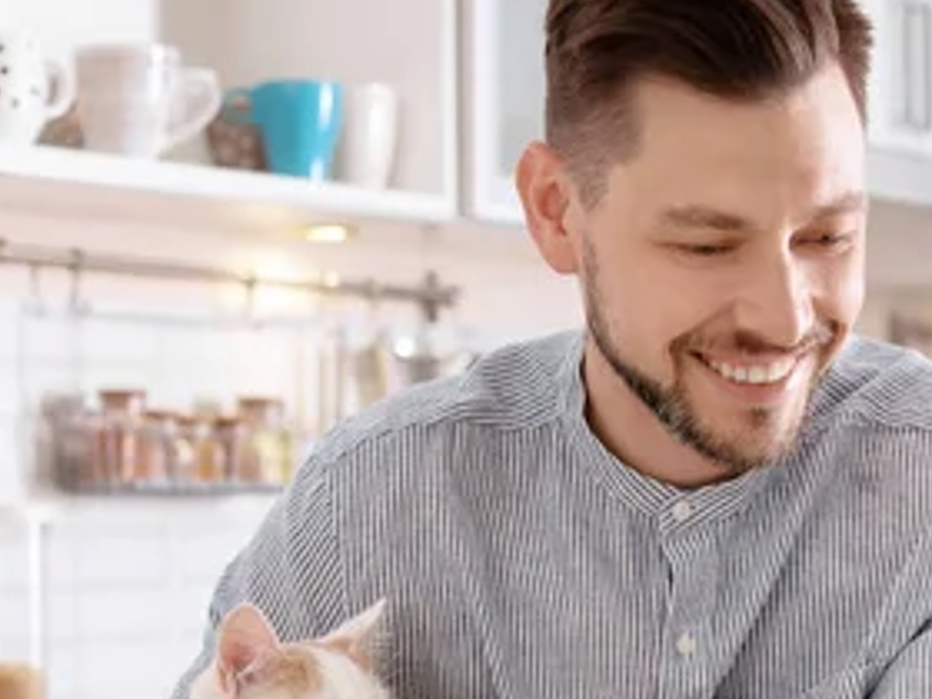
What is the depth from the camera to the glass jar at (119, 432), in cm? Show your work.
Edges: (122, 388), (122, 488)
Actual size across the line of sight ~ 10.7 cm
Size in the image = 488 - 388 = 100 px
Focal length ~ 2630 px
Distance = focal length * actual size / size in the image = 2630 * 10.7 / 100 = 281.4 cm
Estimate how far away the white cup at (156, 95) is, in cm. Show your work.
Edges: (75, 100), (222, 100)
Actual size across the line of sight ~ 14.4 cm
Size in the image = 222 - 75 = 147 px
Distance = focal length * actual size / size in the image = 2630 * 14.4 / 147 = 257.6 cm
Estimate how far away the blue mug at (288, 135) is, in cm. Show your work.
Edges: (293, 78), (293, 177)
Actual size across the line of sight ~ 10.4 cm
Size in the image = 177 - 78 = 99 px
Distance = focal length * actual size / size in the image = 2630 * 10.4 / 99 = 276.3 cm
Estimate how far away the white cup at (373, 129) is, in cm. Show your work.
Edges: (375, 82), (366, 188)
Actual size across the line of sight ~ 11.5 cm
Size in the image = sqrt((375 - 366)**2 + (188 - 82)**2) = 106 px
Distance = focal length * actual size / size in the image = 2630 * 11.5 / 106 = 285.3 cm
